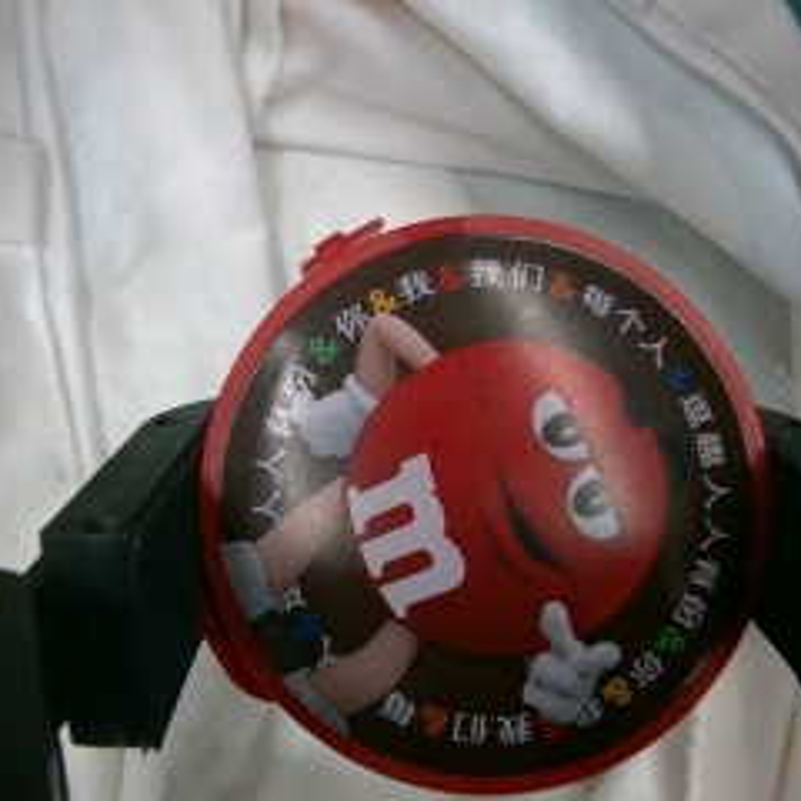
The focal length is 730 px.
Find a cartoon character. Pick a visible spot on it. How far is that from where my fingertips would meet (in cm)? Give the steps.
Where the fingertips would meet: at (460, 442), depth ≈ 11.2 cm
Cartoon character: at (498, 525), depth ≈ 7.8 cm
Ahead = object depth - fingertip depth = 7.8 - 11.2 = -3.4 cm
Right of the fingertips ≈ 0.1 cm
Down from the fingertips ≈ 0.7 cm
Total distance = √(ahead² + right² + down²) = √((-3.4)² + 0.1² + 0.7²) = 3.5 cm
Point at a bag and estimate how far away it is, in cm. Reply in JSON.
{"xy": [115, 155], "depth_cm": 18.1}
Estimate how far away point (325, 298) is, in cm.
7.8
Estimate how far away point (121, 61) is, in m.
0.178
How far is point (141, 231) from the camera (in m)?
0.184
